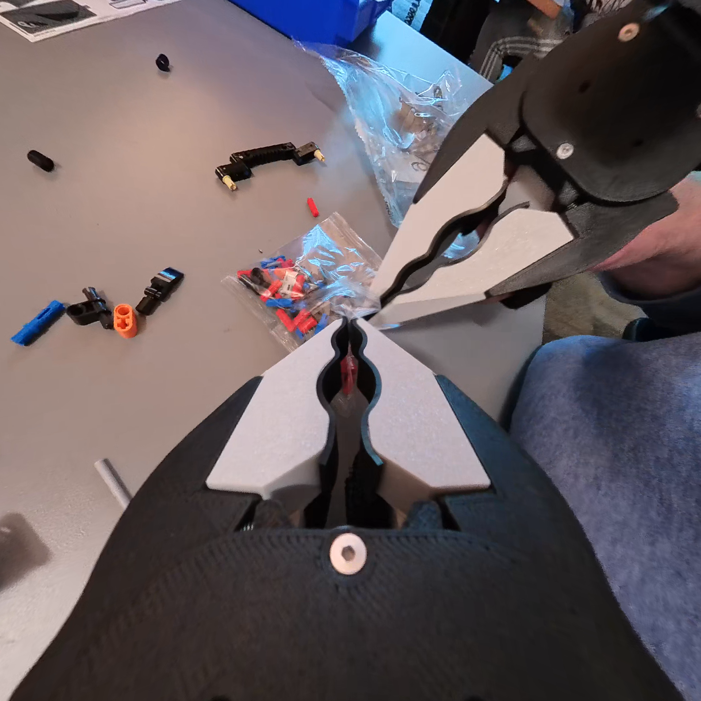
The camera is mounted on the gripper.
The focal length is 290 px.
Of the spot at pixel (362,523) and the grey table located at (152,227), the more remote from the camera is the grey table located at (152,227).
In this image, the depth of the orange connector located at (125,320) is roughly 14.4 centimeters.
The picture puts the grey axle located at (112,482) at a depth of 12.2 centimeters.
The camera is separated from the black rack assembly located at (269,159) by 22.5 centimeters.
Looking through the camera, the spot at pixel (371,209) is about 24.4 centimeters away.
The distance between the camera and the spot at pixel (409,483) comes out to 6.5 centimeters.
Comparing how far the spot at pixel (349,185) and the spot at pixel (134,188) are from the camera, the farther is the spot at pixel (349,185).
